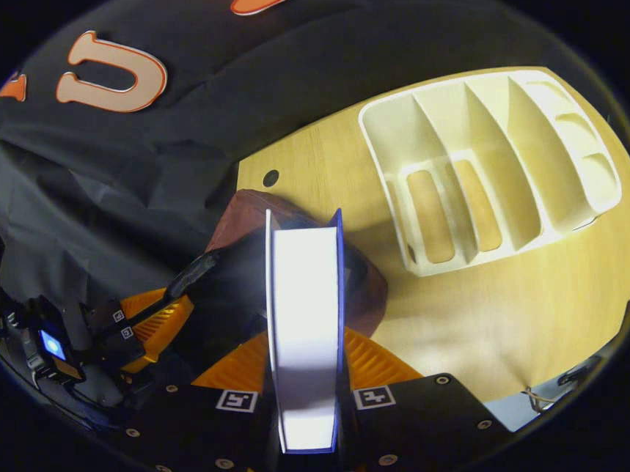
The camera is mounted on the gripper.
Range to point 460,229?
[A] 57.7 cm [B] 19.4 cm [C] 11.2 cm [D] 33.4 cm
D
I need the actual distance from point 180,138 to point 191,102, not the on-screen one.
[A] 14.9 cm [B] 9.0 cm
A
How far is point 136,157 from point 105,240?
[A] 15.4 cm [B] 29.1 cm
B
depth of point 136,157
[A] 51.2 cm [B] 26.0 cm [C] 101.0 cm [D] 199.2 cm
A
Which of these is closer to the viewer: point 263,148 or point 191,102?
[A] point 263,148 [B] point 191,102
B
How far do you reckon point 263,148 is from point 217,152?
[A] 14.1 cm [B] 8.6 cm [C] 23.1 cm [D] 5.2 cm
A
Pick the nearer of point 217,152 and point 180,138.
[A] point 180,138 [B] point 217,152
A
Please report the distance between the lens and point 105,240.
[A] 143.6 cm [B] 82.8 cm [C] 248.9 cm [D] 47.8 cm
D
